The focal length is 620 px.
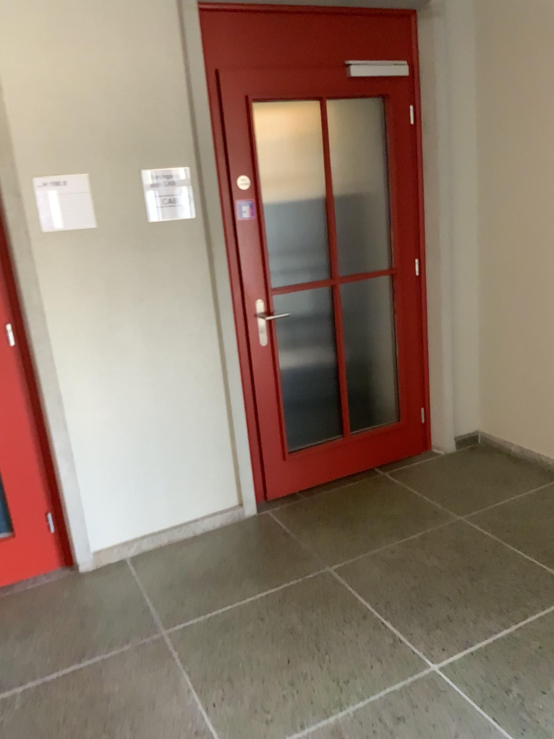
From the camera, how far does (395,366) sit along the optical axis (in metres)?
3.62

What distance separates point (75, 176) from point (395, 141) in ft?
5.46

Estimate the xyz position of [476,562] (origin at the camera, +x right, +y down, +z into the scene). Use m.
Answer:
(0.83, 0.83, 2.57)

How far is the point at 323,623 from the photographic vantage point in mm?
2297

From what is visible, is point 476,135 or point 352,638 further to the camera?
point 476,135

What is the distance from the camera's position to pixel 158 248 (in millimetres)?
2725

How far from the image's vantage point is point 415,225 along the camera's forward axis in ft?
11.0

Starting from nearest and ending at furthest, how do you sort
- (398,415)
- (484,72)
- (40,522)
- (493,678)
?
(493,678) → (40,522) → (484,72) → (398,415)

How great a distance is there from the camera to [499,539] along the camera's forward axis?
271 cm

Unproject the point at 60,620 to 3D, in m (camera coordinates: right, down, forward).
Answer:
(-0.85, 1.03, 2.45)

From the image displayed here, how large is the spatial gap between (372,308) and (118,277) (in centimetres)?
171

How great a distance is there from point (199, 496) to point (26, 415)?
90cm

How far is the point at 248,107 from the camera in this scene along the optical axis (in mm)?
2840

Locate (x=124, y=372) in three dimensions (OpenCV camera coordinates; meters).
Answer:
(-0.68, 0.05, 2.77)

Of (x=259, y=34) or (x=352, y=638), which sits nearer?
(x=352, y=638)

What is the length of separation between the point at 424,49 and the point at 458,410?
1.97 metres

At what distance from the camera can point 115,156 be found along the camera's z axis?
2576 mm

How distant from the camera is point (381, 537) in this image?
283 cm

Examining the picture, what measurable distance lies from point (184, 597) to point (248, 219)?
1704 mm

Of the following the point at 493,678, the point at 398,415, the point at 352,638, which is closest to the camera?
the point at 493,678

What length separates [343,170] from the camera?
3.35 m

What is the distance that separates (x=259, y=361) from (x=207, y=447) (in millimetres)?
498

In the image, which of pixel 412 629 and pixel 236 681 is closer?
pixel 236 681
